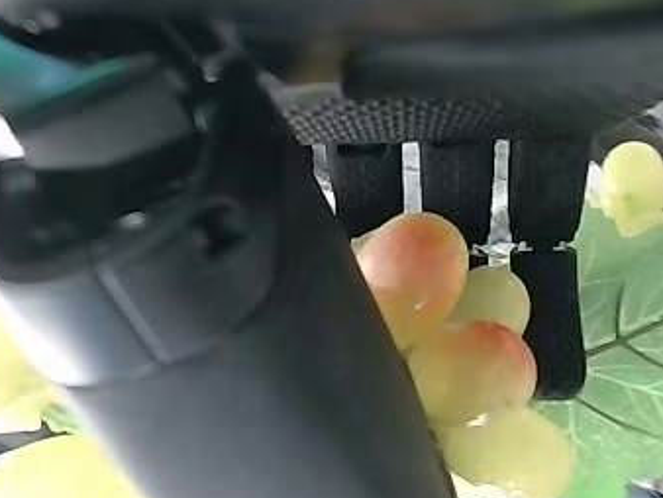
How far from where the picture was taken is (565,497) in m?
0.165

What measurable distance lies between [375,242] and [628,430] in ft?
0.344

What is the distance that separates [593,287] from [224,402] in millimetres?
143

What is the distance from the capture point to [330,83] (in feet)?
0.209

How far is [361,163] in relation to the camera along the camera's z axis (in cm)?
13.8

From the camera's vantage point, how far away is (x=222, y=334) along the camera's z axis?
0.052 meters

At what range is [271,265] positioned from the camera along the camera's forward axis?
0.053 meters

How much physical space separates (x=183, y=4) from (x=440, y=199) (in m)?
0.101

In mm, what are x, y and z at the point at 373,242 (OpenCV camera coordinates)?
(9, -1, 123)

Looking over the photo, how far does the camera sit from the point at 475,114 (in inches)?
3.21

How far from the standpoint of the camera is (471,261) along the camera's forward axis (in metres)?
0.144

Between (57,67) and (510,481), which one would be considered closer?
(57,67)

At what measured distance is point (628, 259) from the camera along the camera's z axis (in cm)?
16.9

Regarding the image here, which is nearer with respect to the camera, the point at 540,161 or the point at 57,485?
the point at 57,485

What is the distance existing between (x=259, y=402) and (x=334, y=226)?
0.76 inches

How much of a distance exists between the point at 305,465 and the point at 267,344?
1.5cm

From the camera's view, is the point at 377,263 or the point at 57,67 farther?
the point at 377,263

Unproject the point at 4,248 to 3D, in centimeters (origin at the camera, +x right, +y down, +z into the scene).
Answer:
(-2.7, 0.0, 5.2)

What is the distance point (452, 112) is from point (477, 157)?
0.190 ft

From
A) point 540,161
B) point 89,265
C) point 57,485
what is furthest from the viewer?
point 540,161

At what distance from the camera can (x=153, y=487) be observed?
0.061 meters

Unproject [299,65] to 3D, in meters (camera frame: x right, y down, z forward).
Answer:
(-0.003, -0.017, 0.060)

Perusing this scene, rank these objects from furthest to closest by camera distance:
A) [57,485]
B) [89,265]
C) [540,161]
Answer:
[540,161], [57,485], [89,265]
